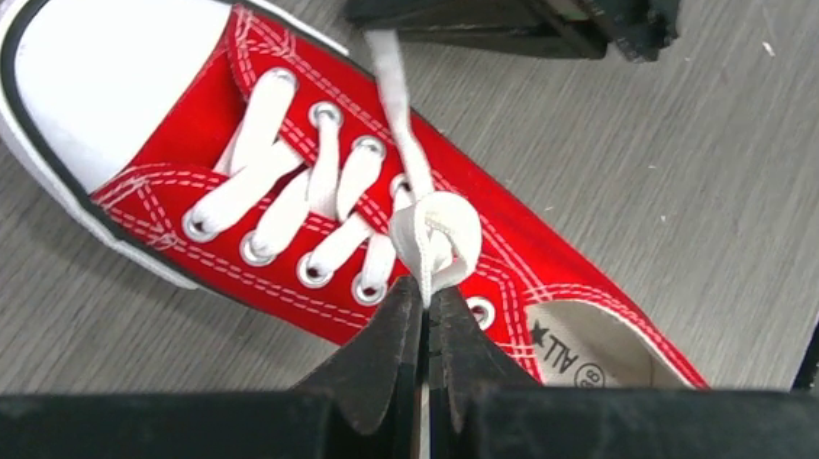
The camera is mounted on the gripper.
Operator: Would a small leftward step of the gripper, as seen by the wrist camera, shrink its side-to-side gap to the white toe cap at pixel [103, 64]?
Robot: yes
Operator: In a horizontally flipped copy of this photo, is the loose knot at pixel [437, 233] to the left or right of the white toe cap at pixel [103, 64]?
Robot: left
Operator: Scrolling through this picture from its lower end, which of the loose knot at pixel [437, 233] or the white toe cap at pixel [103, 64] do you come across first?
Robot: the loose knot
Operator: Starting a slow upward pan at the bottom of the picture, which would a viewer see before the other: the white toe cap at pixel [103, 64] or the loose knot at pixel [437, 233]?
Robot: the loose knot
